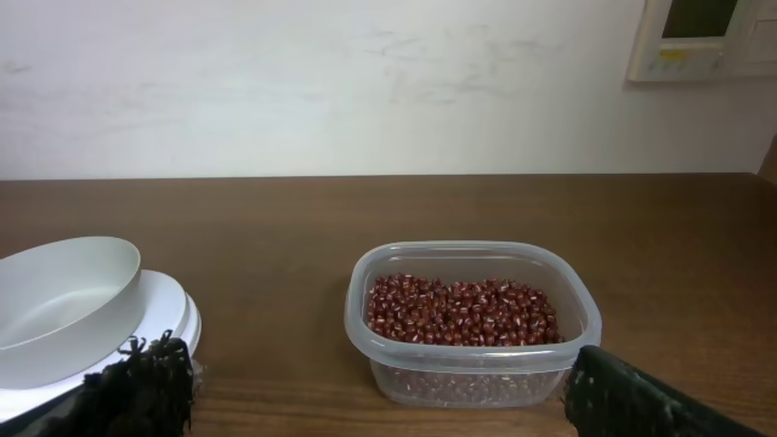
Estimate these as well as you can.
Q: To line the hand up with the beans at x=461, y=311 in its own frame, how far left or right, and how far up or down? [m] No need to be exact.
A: 0.05 m right; 0.11 m down.
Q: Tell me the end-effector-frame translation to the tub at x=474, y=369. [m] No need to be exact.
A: 0.05 m right; 0.10 m down; 0.10 m forward.
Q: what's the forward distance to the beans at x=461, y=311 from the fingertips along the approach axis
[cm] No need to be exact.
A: 16 cm.
